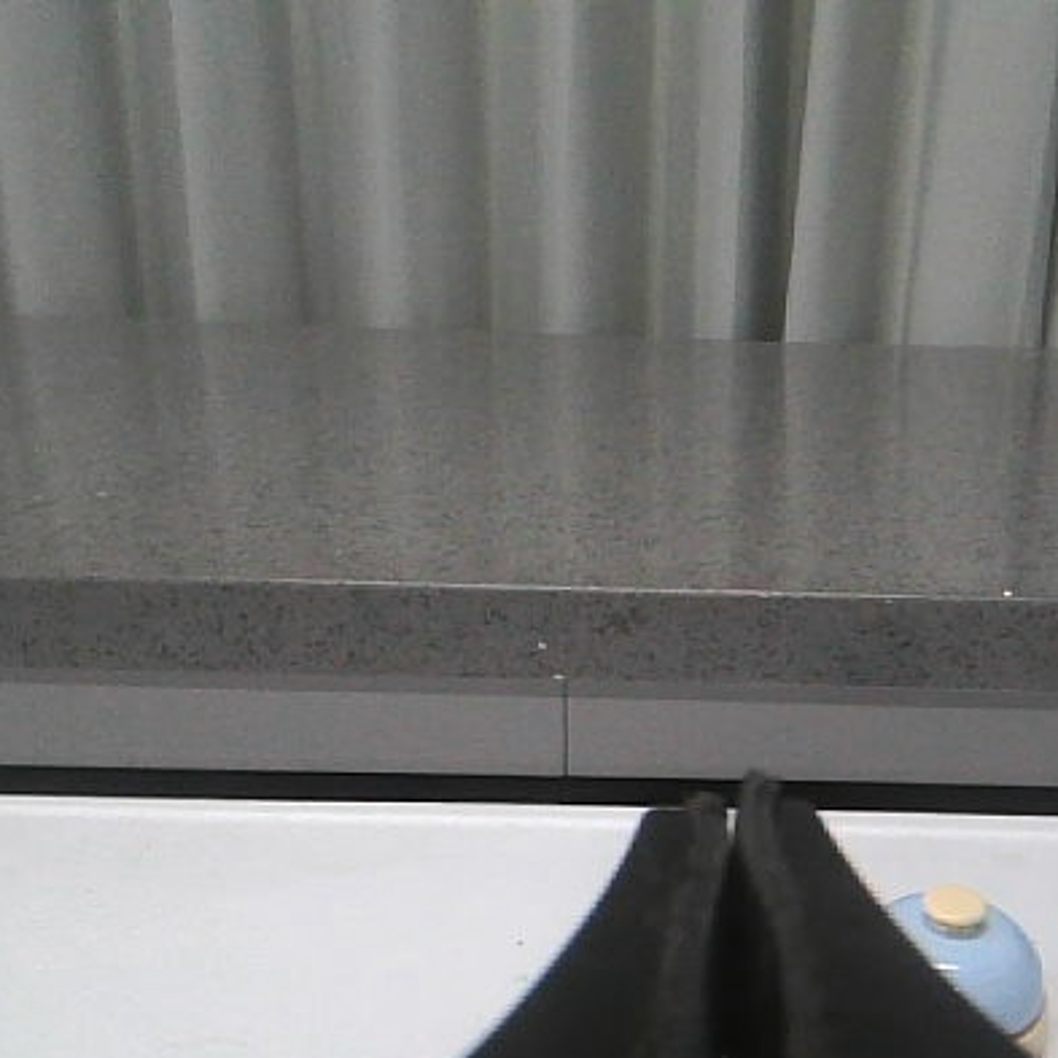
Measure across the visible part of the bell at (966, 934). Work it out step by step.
Physical size ≈ 5.0 cm
Edge pixels: (924, 891), (1043, 1011)
Size in the image = √((1043 − 924)² + (1011 − 891)²) = 169 px
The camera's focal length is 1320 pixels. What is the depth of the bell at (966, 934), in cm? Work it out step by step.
Depth = focal length × physical size ÷ size in the image = 1320 × 5.0 ÷ 169 = 39.1 cm
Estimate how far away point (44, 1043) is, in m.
0.403
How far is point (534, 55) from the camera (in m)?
1.053
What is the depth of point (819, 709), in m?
0.543
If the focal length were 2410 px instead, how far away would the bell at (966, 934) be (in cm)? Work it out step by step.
Depth = focal length × physical size ÷ size in the image = 2410 × 5.0 ÷ 169 = 71.3 cm
